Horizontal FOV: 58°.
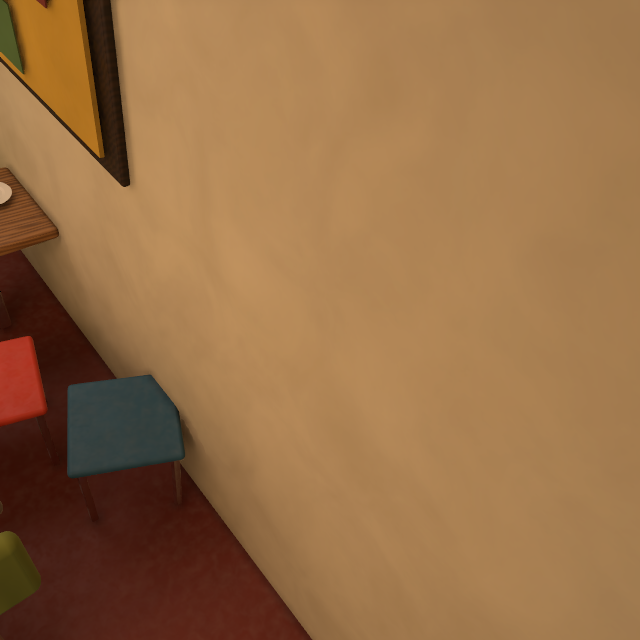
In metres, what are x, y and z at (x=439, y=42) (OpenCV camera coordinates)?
(0.164, -0.382, 0.796)

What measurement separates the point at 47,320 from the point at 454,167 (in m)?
2.971

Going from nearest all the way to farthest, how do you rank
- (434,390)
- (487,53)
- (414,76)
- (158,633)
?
(487,53)
(414,76)
(434,390)
(158,633)

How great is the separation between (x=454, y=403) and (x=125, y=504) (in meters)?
2.015

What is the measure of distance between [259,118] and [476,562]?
103.8 cm

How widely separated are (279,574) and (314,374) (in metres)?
1.255

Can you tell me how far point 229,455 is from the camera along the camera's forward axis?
218.6cm

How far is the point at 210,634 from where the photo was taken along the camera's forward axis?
2300mm

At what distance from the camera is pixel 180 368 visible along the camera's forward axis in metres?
2.204

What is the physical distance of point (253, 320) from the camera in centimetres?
157.2

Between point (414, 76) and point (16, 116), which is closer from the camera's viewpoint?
point (414, 76)

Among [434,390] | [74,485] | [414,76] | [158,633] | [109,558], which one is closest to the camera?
[414,76]

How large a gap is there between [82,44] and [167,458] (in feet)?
4.865

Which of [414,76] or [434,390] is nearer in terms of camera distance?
[414,76]

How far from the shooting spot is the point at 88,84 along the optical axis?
1.614m

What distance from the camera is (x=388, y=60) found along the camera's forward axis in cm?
87.4

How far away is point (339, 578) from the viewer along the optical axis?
1.858 meters

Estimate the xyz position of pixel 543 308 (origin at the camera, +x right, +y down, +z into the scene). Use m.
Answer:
(0.326, -0.017, 0.845)

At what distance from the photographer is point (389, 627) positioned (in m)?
1.719

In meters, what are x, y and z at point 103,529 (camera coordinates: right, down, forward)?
(-0.942, 0.912, 2.519)

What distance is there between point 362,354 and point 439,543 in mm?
478

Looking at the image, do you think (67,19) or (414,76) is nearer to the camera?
(414,76)

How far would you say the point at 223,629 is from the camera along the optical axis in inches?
91.31
